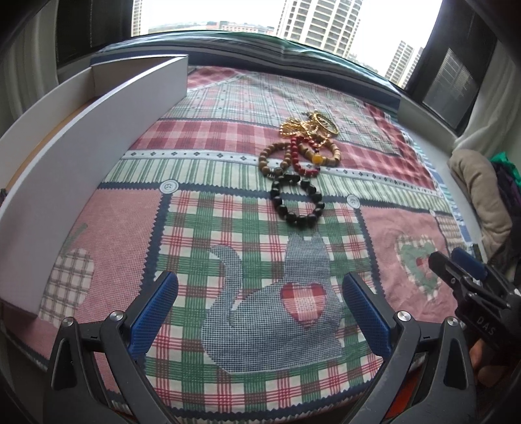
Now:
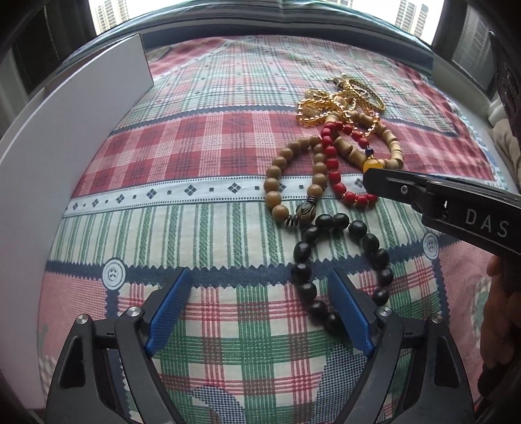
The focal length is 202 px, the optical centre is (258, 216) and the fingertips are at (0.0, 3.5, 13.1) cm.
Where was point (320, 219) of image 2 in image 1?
[285, 174]
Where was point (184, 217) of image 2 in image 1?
[217, 166]
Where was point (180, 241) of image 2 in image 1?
[214, 174]
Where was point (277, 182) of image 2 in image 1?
[265, 158]
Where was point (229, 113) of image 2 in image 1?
[240, 124]
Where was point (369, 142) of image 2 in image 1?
[319, 149]
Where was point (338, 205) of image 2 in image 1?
[295, 172]
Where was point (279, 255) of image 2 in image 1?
[264, 187]
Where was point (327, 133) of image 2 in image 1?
[294, 140]
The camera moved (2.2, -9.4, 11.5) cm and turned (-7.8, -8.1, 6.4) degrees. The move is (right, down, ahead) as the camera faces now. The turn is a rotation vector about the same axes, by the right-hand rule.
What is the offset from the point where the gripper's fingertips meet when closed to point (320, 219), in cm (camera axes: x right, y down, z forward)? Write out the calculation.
In image 1: (285, 174)
Lens distortion: small
With the camera's turn undone = (285, 174) rotated by (7.8, 8.1, -6.4) degrees = (310, 138)
Parallax in y = 138 - 219 = -81 px
Pixels from centre = 138 - 216 = -78 px
Depth = (focal length × move down - pixels from centre × move ahead) / parallax = (202 × (-9.4) - (-78) × 11.5) / (-81) = (-1898.8 - (-897)) / (-81) = -1001.8 / (-81) = 12.4 cm
Right of the camera = (x - centre x) × depth / focal length = (320 - 258) × 12.4 / 202 = 3.8 cm
Down from the camera = (y - centre y) × depth / focal length = (219 - 216) × 12.4 / 202 = 0.2 cm
Offset = (right, down, depth) - fingertips = (3.8, 0.2, 12.4) - (0.0, 3.5, 13.1) = (3.8, -3.3, -0.7) cm
Between the fingers? no
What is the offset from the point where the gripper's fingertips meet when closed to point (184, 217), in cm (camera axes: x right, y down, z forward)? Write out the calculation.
In image 1: (217, 166)
Lens distortion: small
With the camera's turn undone = (217, 166) rotated by (7.8, 8.1, -6.4) degrees = (238, 141)
Parallax in y = 141 - 217 = -76 px
Pixels from centre = 141 - 216 = -75 px
Depth = (focal length × move down - pixels from centre × move ahead) / parallax = (202 × (-9.4) - (-75) × 11.5) / (-76) = (-1898.8 - (-862.5)) / (-76) = -1036.3 / (-76) = 13.6 cm
Right of the camera ≈ -5.3 cm
Down from the camera ≈ 0.1 cm
Offset = (right, down, depth) - fingertips = (-5.3, 0.1, 13.6) - (0.0, 3.5, 13.1) = (-5.3, -3.4, 0.5) cm
Between the fingers? no
